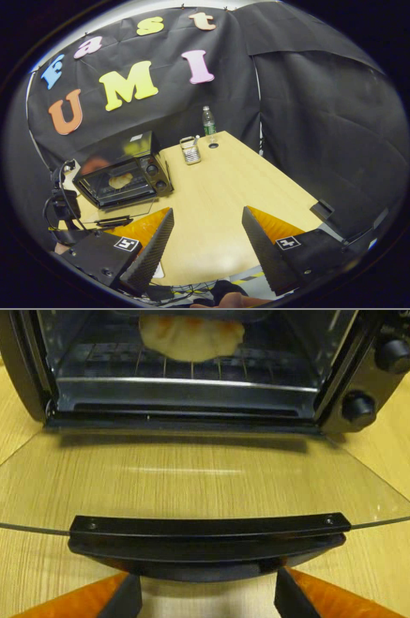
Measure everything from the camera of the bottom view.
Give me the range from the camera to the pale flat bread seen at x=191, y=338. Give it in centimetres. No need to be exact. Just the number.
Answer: 23
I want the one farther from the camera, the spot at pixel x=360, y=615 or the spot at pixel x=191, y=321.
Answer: spot at pixel x=191, y=321
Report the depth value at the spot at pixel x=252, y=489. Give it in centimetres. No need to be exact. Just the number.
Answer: 25
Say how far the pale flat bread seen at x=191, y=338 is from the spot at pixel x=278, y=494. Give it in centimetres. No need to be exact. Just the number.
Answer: 17
